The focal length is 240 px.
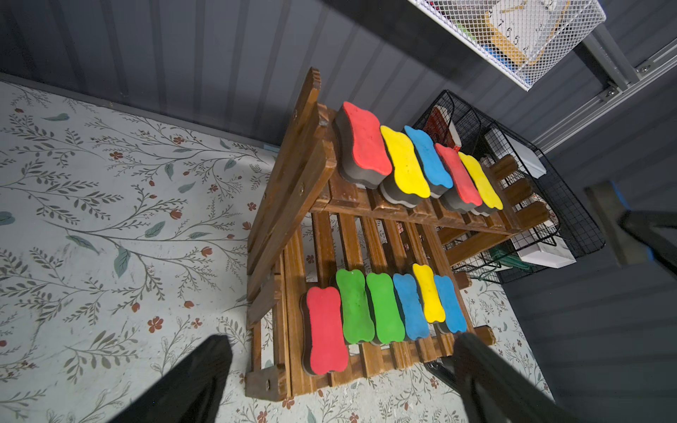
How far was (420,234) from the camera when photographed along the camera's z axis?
15.17 inches

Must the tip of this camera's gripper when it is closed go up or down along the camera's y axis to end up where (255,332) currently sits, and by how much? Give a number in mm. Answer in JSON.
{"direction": "down", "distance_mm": 106}

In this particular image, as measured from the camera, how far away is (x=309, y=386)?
0.210m

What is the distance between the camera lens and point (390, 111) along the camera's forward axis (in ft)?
1.776

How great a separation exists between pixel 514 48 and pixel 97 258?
24.43 inches

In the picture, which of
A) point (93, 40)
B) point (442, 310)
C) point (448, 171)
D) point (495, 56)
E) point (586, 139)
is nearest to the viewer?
point (448, 171)

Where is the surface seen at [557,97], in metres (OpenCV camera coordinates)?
(0.535, -0.263, 0.578)

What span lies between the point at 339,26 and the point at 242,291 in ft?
1.404

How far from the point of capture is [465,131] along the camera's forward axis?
2.012ft

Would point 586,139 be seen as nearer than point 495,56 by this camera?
No

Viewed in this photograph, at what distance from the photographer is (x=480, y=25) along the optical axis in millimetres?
302

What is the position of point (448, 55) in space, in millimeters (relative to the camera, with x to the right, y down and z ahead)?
(213, -281, 455)

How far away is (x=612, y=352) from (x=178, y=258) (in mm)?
905

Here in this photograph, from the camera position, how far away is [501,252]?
21.40 inches

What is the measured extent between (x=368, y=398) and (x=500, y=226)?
30.6cm

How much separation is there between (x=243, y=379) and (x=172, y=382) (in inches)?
11.80

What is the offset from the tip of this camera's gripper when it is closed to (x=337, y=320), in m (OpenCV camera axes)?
(0.000, 0.046, 0.130)

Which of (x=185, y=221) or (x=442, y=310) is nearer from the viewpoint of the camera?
(x=442, y=310)

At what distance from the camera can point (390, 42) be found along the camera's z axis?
1.384 ft

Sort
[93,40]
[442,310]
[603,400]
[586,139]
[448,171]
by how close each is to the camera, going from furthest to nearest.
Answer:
[586,139] > [603,400] > [93,40] > [442,310] > [448,171]

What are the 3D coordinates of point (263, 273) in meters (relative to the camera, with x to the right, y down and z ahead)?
(-0.089, 0.068, 0.283)

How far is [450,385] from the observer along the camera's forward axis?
17.48 inches

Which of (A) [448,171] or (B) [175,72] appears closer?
(A) [448,171]

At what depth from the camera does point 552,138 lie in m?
0.669

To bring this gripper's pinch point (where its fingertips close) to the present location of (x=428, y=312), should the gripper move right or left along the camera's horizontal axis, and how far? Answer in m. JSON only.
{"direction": "right", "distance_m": 0.109}

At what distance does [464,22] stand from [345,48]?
0.199 meters

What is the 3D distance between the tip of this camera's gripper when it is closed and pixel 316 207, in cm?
9.9
